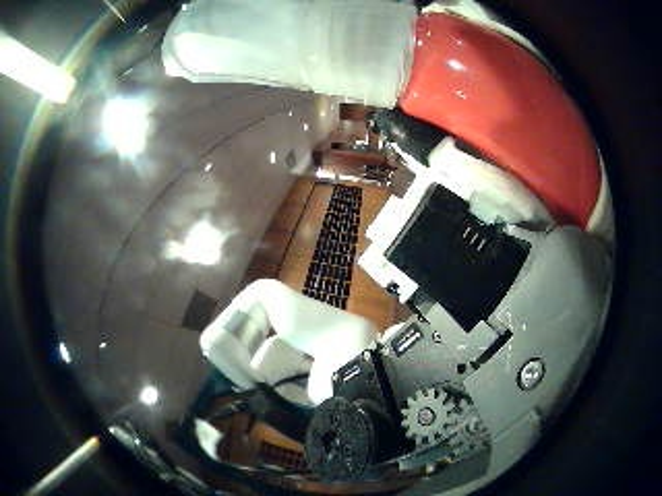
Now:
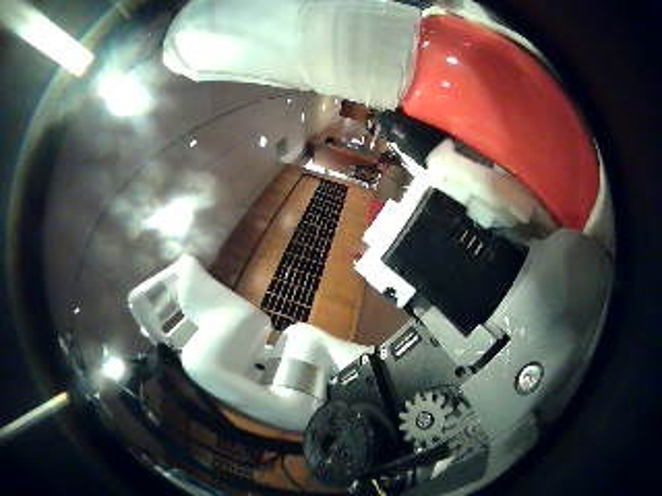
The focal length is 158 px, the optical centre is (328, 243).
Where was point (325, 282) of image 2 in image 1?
[356, 287]
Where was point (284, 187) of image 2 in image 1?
[299, 198]
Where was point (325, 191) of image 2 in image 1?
[340, 195]
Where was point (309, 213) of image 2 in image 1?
[328, 220]
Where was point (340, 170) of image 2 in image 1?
[350, 173]
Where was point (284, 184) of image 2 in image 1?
[299, 195]
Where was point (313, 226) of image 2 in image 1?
[334, 231]
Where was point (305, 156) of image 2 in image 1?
[313, 165]
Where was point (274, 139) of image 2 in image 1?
[282, 154]
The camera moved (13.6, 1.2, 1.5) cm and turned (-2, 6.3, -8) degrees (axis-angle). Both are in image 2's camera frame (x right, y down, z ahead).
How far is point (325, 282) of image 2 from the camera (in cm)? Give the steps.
In image 1: (356, 287)
Lens distortion: small
With the camera's turn undone = (356, 287) rotated by (2, -6.3, 8) degrees = (332, 283)
Disparity in x = 332 − 325 = 7 px, too small to triangulate
Depth by eye ≈ 297.8 cm
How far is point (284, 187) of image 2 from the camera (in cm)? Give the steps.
In image 1: (299, 198)
Lens distortion: small
With the camera's turn undone = (299, 198) rotated by (2, -6.3, 8) degrees = (287, 186)
Disparity in x = 287 − 284 = 3 px, too small to triangulate
Depth by eye ≈ 398.7 cm
